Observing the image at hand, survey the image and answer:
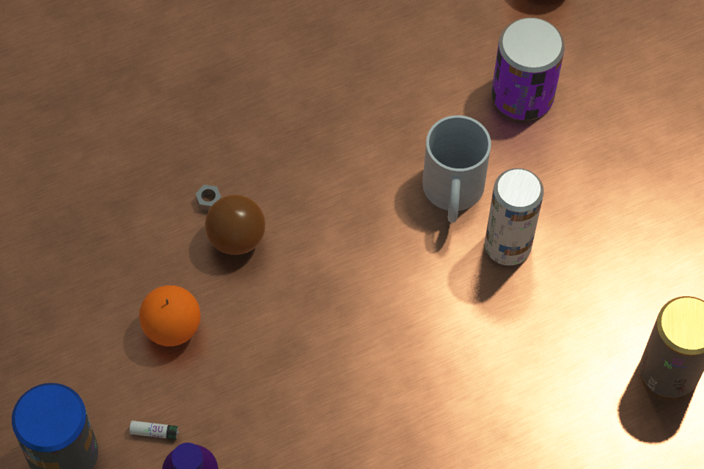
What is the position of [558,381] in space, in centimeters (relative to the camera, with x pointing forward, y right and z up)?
(187.6, 22.2, -15.8)

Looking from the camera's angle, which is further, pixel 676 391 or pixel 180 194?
pixel 180 194

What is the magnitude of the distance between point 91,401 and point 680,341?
623 mm

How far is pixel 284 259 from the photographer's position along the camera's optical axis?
194.1 centimetres

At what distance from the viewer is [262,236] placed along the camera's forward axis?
1921mm

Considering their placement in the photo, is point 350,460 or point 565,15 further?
point 565,15

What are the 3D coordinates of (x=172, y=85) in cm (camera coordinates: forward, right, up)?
(204.7, -21.1, 17.5)

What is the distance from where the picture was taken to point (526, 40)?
1.95 meters

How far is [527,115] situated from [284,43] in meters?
0.30

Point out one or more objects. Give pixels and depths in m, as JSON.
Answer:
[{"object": "mug", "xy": [456, 152], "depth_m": 1.989}, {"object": "can", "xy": [675, 348], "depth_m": 1.765}]

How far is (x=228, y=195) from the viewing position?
197.9cm

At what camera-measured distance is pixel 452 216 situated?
190.7 cm

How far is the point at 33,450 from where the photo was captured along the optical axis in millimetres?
1723

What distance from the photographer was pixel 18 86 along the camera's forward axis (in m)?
2.04

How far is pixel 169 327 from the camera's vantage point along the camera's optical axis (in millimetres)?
1844

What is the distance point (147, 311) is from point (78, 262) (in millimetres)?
132

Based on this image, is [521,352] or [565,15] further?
[565,15]

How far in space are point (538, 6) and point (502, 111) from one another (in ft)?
0.53
